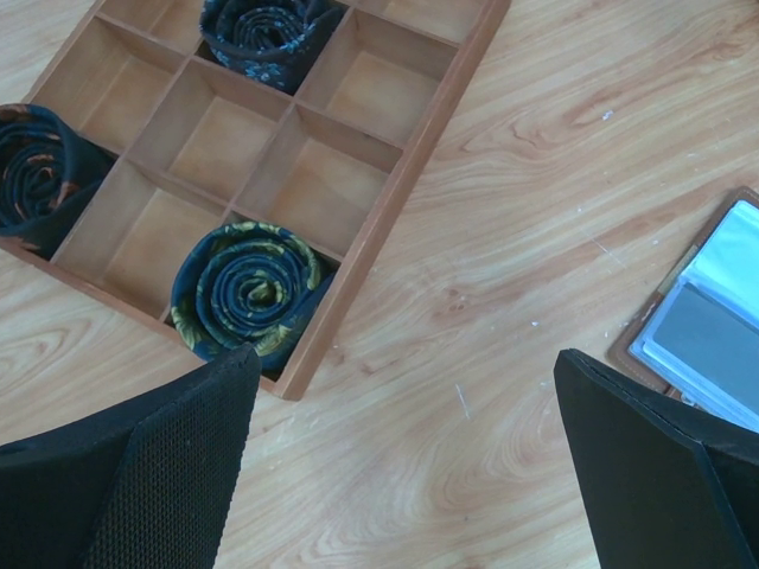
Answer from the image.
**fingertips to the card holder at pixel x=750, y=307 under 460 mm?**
Yes.

